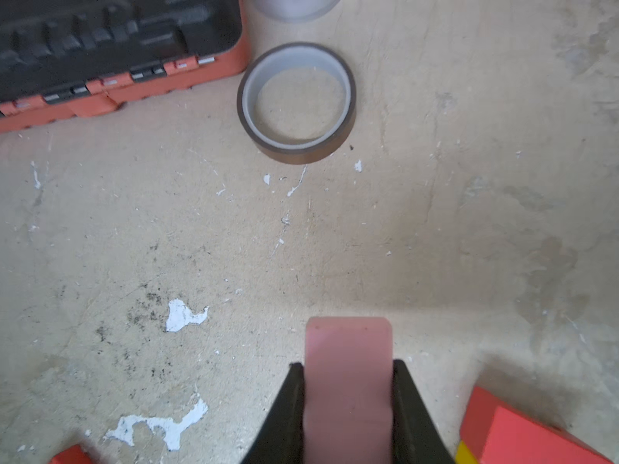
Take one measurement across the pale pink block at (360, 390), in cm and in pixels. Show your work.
Physical span ≈ 2.7 cm
Endpoints: (305, 390), (391, 390)
Apparent span = 391 - 305 = 86 px
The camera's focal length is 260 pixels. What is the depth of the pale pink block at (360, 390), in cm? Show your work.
Depth = focal length * physical span / apparent span = 260 * 2.7 / 86 = 8.2 cm
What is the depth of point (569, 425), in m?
0.159
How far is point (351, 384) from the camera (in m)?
0.080
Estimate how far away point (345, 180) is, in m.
0.200
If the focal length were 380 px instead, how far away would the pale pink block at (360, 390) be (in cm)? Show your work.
Depth = focal length * physical span / apparent span = 380 * 2.7 / 86 = 11.9 cm
